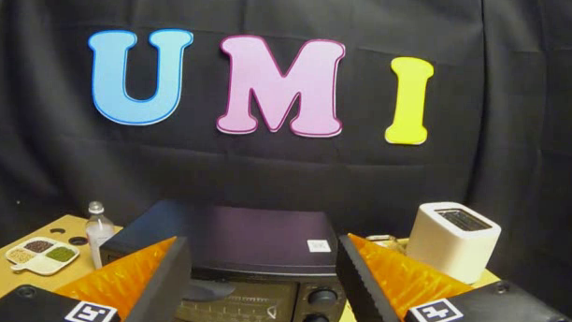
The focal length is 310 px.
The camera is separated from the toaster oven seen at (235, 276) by 32.6 centimetres.
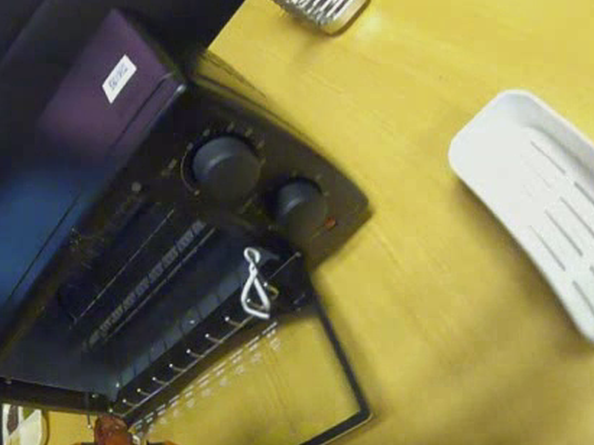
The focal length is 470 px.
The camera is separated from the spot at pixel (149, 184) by 24.1 centimetres.
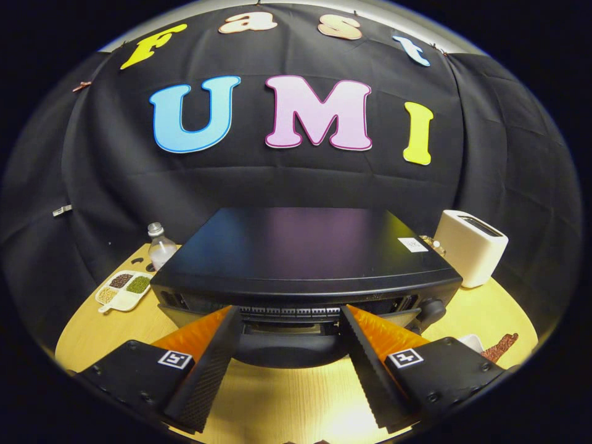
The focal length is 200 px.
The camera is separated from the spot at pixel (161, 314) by 28.3 centimetres.
